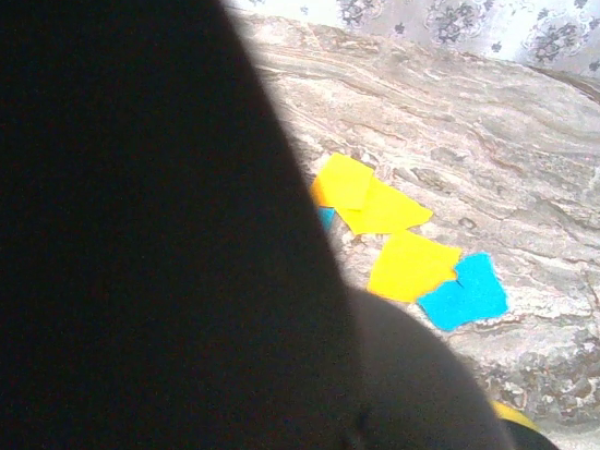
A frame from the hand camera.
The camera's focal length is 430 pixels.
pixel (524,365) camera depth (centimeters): 29
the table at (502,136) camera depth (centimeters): 43
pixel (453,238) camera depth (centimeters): 35
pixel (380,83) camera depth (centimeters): 46
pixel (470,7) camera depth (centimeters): 47
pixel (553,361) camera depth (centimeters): 30
